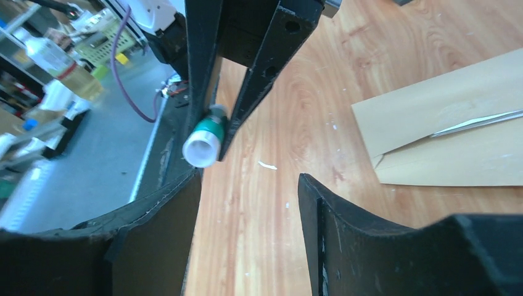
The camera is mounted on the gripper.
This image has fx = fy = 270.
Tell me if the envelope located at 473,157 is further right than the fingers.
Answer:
yes
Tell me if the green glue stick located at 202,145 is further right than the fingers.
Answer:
no
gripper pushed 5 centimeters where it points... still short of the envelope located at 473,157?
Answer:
yes
